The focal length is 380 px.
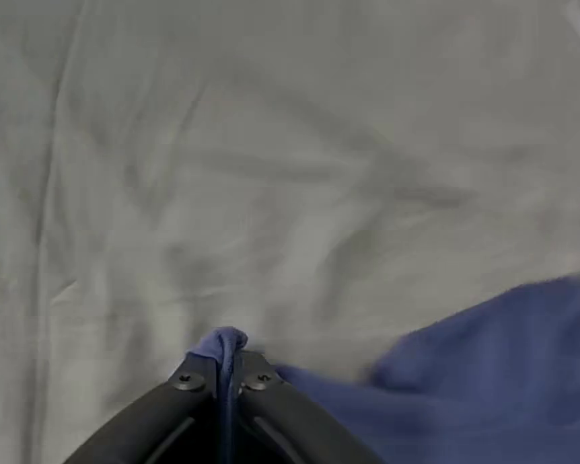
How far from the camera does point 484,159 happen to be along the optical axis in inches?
9.90

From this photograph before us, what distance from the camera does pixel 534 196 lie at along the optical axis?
0.890ft

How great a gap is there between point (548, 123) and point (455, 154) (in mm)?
199

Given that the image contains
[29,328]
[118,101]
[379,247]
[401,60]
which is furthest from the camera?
[401,60]

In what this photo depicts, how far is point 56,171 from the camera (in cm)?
12.8

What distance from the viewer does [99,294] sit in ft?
0.41

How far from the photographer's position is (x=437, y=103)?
248mm

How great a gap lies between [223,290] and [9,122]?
0.372ft

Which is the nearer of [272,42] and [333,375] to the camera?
[333,375]

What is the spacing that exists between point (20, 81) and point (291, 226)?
5.44 inches

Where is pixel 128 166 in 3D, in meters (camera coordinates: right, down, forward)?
(-0.064, -0.026, 0.142)

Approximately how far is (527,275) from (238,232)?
0.669 ft

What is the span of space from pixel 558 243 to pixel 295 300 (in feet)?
0.81

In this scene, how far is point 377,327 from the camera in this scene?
17.0 centimetres

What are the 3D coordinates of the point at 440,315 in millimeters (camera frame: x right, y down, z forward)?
(78, 43, 189)

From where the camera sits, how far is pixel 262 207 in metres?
0.16

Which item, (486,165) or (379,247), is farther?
(486,165)

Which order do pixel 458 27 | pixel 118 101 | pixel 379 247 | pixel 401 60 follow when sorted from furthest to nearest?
pixel 458 27, pixel 401 60, pixel 379 247, pixel 118 101

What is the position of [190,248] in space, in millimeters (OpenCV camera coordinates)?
(-38, 7, 144)

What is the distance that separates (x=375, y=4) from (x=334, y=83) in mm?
118

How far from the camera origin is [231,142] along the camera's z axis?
16.6cm

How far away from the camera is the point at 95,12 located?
158mm

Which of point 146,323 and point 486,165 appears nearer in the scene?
point 146,323
